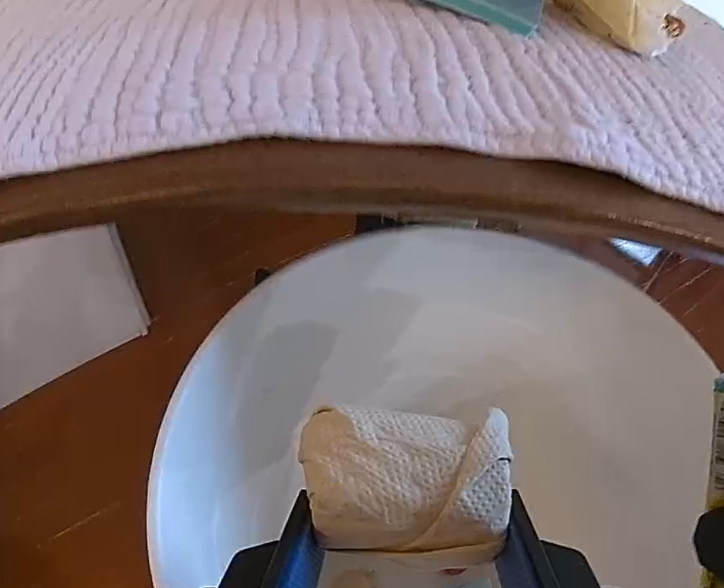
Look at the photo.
<question>Now find how far the spot at 447,446 is from the spot at 500,303. I need it in centimetres. Round it.</question>
<answer>18 cm</answer>
<question>Now find how far the spot at 414,7 is from the spot at 632,427. I need it in centimetres. Round it.</question>
<answer>27 cm</answer>
<question>Now find how far the spot at 444,497 is from the spot at 47,118. I need it in centimetres. Round it.</question>
<answer>21 cm</answer>
<question>The spot at 632,427 — depth (centimetres)? Round it.</question>
<answer>26 cm</answer>
<question>I need to know if the spot at 444,497 is closer than 5 cm to the camera.</question>
<answer>no</answer>
<question>What is the depth value of the spot at 47,118 (centimetres)? Round it.</question>
<answer>18 cm</answer>
